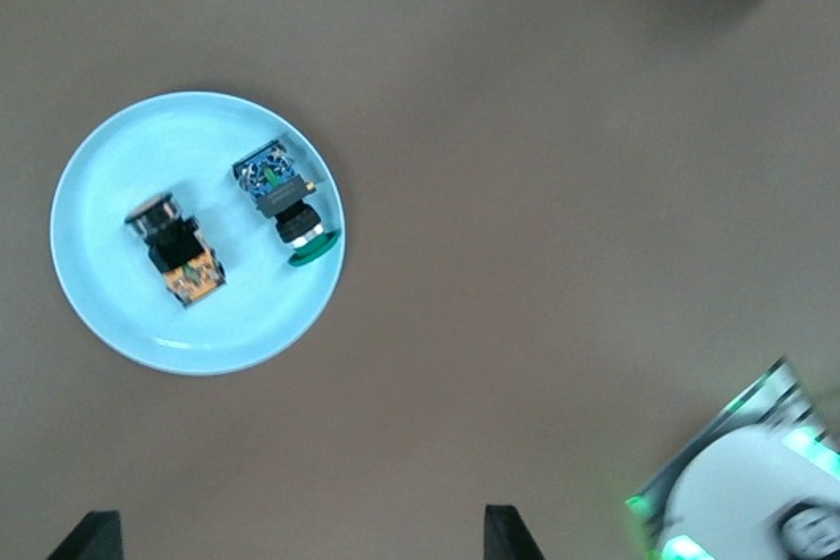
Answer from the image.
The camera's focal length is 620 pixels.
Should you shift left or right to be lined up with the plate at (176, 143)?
Left.
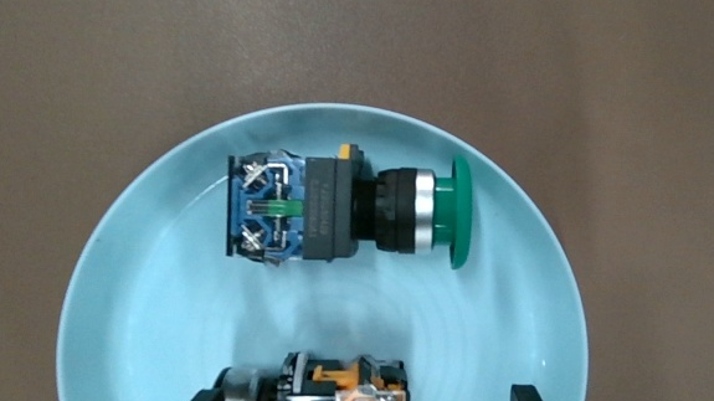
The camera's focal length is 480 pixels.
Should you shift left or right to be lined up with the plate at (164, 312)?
Left.
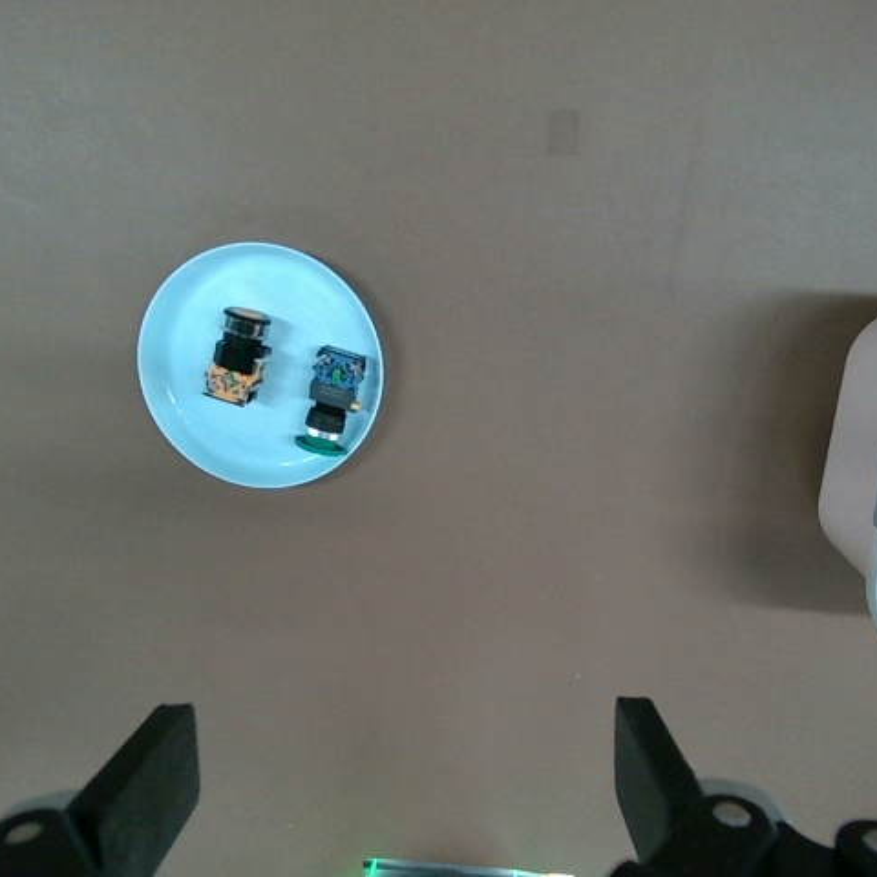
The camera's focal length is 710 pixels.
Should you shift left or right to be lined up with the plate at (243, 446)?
Left.
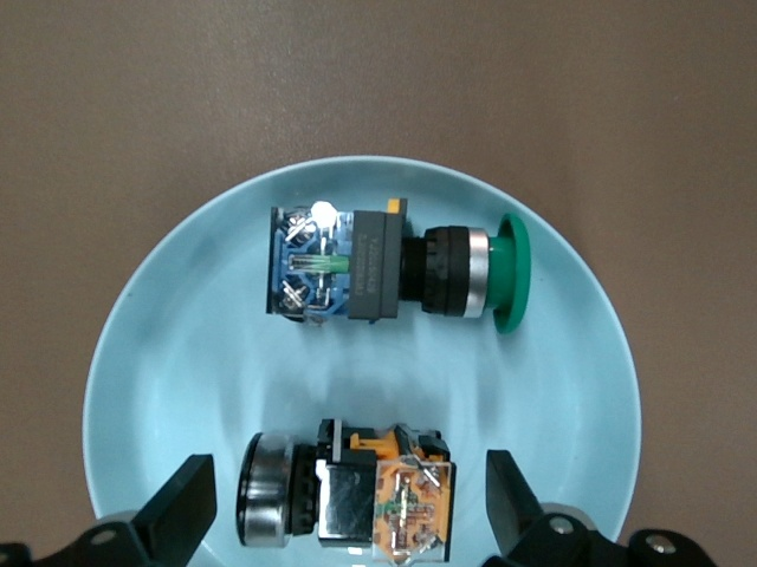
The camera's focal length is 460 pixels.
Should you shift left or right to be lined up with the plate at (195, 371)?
Left.
